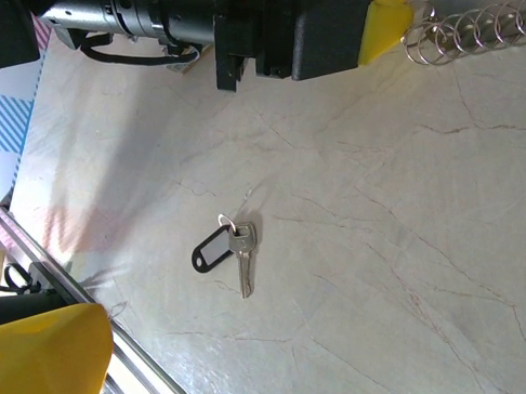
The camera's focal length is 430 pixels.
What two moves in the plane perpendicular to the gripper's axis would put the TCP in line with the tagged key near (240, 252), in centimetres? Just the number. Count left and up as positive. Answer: [+6, -12]
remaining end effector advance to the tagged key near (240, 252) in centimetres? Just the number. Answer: 18
